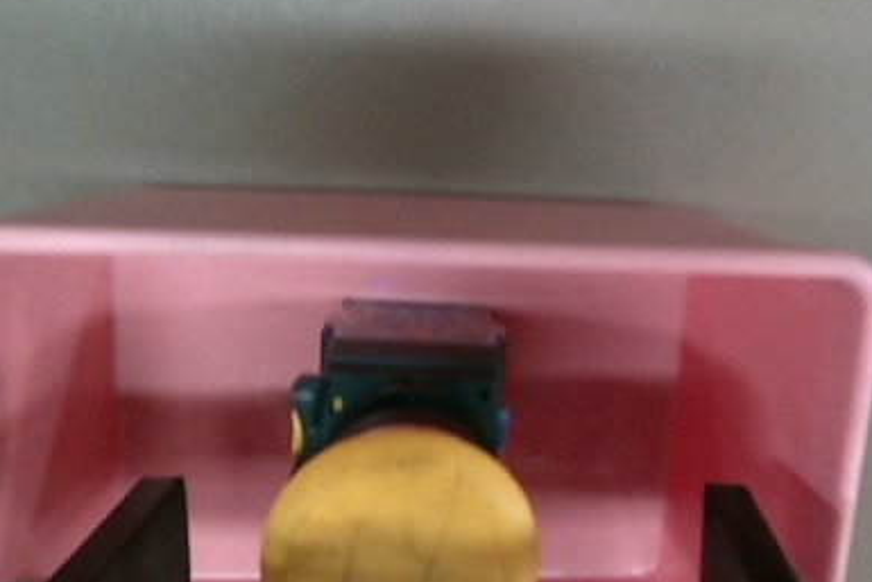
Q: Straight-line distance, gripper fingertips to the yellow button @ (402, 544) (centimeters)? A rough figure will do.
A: 5 cm.
